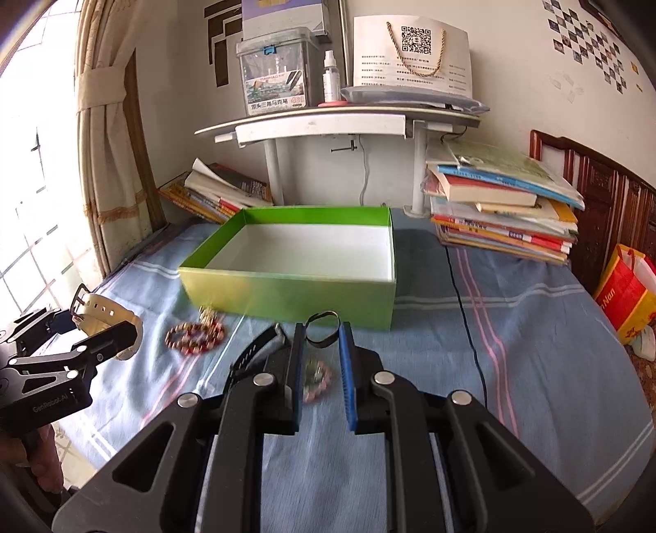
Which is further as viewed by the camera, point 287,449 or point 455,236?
point 455,236

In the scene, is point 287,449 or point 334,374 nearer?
point 287,449

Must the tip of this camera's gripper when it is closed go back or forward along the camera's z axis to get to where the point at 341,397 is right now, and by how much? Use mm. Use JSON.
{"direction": "forward", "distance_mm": 89}

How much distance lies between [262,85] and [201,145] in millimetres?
344

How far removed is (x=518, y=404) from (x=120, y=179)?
0.763 metres

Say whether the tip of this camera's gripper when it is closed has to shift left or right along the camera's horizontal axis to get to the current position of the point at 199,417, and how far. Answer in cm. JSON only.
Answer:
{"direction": "left", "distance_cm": 3.6}

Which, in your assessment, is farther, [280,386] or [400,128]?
[400,128]

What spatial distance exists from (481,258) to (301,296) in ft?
1.029

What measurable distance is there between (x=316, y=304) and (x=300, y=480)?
7.23 inches

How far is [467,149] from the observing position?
0.376 metres

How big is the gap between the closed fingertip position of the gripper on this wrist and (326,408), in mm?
125

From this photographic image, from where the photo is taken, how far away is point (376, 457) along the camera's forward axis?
0.164 meters

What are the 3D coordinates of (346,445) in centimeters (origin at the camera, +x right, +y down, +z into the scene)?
(1.9, 15.4, 17.7)

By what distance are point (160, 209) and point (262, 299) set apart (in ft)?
1.598

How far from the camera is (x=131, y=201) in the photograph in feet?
1.446

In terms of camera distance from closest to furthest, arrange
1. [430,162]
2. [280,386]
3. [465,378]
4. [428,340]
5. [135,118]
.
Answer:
[280,386], [465,378], [428,340], [430,162], [135,118]

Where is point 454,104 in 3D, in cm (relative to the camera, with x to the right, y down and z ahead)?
(18.5, -23.1, 27.0)

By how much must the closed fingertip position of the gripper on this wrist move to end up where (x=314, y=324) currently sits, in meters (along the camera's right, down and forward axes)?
(-0.013, 0.033, 0.170)

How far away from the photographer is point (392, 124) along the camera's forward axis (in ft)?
0.919

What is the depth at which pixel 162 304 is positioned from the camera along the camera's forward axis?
34.8 cm

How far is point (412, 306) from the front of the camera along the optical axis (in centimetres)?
31.2

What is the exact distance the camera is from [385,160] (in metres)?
0.572

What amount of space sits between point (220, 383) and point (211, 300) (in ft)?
0.394

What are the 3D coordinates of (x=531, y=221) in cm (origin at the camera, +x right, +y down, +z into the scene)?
(35.1, -7.6, 31.5)

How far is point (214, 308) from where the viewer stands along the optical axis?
0.325 metres

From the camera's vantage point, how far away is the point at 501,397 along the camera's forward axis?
18.4cm

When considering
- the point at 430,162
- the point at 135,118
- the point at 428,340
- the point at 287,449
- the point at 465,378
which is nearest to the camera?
the point at 287,449
